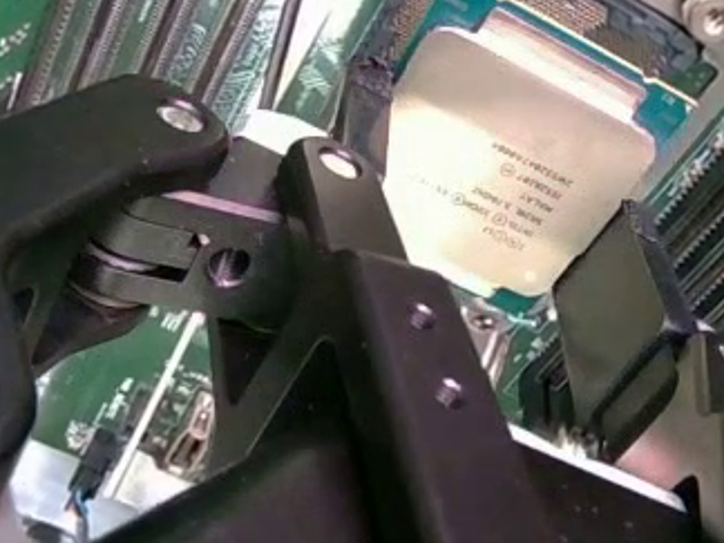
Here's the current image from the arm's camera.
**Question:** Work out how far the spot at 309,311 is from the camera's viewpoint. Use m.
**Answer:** 0.097

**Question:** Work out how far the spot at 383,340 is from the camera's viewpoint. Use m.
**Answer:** 0.082

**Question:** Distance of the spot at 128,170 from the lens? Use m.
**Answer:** 0.096

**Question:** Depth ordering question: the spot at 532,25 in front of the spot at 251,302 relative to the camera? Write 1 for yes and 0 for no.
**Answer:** 0

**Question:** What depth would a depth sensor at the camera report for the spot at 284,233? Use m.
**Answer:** 0.112

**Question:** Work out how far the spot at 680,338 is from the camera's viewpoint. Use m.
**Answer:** 0.122

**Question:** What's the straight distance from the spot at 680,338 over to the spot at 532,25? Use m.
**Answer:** 0.060

